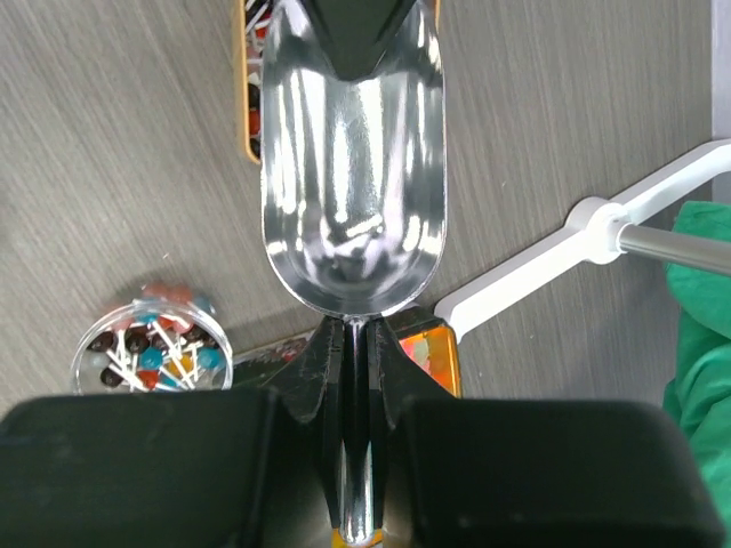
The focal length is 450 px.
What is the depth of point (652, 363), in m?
0.515
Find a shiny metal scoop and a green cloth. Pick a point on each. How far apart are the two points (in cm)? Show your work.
Shiny metal scoop: at (354, 185), depth ≈ 14.2 cm
Green cloth: at (699, 393), depth ≈ 34.9 cm
Offset in the image plane ≈ 29.3 cm
Depth offset = 34.9 − 14.2 = 20.7 cm
Total distance = √(offset in the image plane² + depth offset²) = √(29.3² + 20.7²) = 35.9 cm
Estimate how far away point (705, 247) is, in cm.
31.7
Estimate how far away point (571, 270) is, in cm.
42.8
